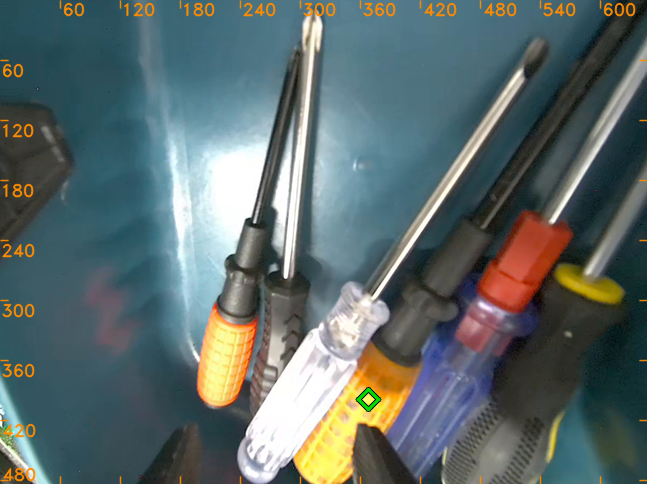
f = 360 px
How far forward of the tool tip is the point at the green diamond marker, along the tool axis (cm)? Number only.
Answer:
1.6
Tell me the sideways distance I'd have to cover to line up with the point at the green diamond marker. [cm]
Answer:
right: 2.7
